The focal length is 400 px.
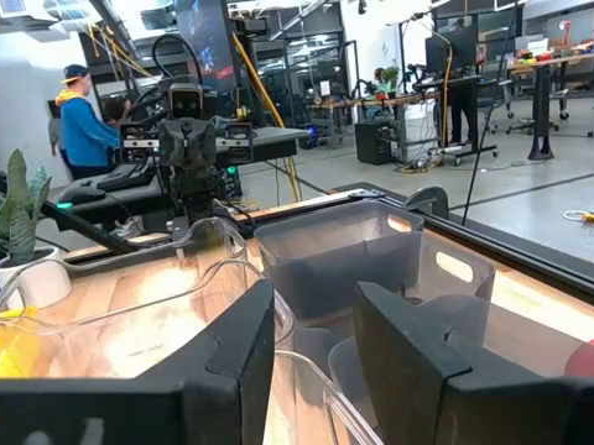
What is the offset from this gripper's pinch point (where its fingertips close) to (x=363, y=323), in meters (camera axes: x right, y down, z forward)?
(0.010, 0.005, -0.012)

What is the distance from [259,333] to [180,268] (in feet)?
2.068

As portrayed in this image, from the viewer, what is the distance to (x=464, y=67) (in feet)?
13.392

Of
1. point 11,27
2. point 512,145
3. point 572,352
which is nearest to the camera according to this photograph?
point 572,352

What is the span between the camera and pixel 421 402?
69 millimetres

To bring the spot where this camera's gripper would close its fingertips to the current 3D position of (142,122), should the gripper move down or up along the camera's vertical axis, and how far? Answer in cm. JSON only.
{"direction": "up", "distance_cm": 16.1}

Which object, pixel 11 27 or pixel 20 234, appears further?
pixel 11 27

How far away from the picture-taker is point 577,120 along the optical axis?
503.0cm

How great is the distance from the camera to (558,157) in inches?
160.71

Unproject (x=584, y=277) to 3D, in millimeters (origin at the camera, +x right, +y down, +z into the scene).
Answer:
(313, 60, 445)

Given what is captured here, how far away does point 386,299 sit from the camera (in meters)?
0.093

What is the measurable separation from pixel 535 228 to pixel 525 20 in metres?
3.378

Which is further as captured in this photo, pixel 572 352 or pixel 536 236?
pixel 536 236

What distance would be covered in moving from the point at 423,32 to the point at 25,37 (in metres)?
4.308

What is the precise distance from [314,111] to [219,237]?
15.631 feet

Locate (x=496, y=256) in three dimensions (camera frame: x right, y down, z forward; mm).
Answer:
(270, 46, 551)

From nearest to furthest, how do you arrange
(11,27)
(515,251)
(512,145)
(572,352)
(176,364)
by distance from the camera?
(176,364)
(572,352)
(515,251)
(11,27)
(512,145)

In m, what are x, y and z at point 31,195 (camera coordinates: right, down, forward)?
(-0.402, -0.040, 0.588)

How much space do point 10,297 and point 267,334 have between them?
2.171 ft

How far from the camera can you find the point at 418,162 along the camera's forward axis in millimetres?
4336

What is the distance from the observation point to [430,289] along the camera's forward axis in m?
0.458

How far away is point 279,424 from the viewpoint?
0.307 metres

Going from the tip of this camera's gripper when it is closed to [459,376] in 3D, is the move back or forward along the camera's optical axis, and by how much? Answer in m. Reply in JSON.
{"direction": "back", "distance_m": 0.050}

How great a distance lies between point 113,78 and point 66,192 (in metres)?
3.867

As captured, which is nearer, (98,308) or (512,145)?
(98,308)

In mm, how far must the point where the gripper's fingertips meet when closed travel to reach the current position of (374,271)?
363

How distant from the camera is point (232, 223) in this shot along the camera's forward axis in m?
0.788
